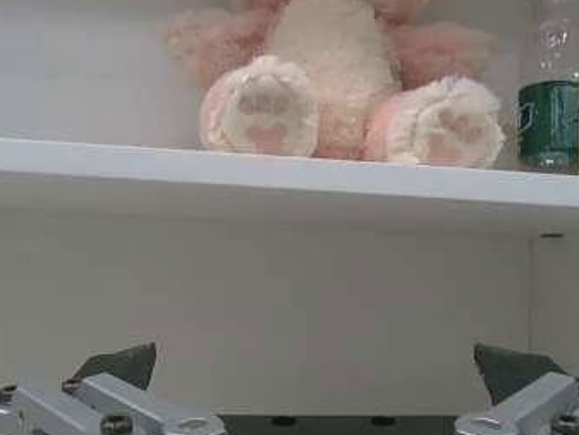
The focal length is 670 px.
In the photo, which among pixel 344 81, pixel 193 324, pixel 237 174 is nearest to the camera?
pixel 237 174

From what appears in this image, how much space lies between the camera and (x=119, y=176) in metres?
0.363

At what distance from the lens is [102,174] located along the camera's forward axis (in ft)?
1.186

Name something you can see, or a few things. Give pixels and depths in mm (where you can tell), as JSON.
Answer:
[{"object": "clear plastic bottle", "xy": [554, 69]}, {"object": "pink plush toy", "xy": [329, 26], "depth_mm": 488}]

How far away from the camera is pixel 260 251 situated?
0.606 m

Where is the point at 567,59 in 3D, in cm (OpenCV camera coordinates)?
(20.7, -11.8, 49.8)

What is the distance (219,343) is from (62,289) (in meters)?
0.145

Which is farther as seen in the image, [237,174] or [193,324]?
[193,324]

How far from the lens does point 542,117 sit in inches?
19.36

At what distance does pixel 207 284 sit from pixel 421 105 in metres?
0.277

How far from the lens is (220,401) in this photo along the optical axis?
0.592m

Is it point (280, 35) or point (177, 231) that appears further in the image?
point (177, 231)

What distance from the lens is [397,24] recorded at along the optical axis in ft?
1.756

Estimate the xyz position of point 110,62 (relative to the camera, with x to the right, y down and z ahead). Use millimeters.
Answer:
(-163, -141, 607)

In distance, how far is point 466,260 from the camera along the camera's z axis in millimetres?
621

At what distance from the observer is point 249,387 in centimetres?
59.6

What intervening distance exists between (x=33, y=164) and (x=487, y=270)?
16.56 inches

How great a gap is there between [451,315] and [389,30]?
26.2 cm
